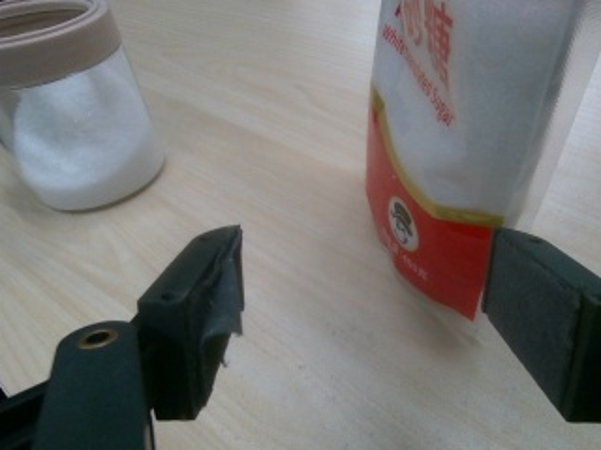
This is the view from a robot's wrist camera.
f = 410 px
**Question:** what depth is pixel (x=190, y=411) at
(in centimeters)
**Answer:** approximately 7.2 centimeters

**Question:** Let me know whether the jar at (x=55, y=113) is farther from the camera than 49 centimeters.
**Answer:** no

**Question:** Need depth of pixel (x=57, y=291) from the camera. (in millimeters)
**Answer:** approximately 202 millimeters

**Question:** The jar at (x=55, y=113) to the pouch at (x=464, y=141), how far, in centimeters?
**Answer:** approximately 18.9 centimeters

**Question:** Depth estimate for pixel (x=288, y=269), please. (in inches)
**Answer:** approximately 7.8 inches

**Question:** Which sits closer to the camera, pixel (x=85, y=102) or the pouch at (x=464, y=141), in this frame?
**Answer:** the pouch at (x=464, y=141)

